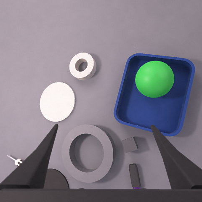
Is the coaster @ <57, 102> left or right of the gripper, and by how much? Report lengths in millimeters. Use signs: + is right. -104
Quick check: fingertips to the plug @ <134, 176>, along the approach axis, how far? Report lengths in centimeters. 5.0
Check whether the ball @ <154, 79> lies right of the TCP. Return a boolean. true
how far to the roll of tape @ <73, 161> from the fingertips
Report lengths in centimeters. 20.6
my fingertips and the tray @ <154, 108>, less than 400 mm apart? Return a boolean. true
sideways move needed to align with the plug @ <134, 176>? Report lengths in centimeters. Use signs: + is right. +6.3
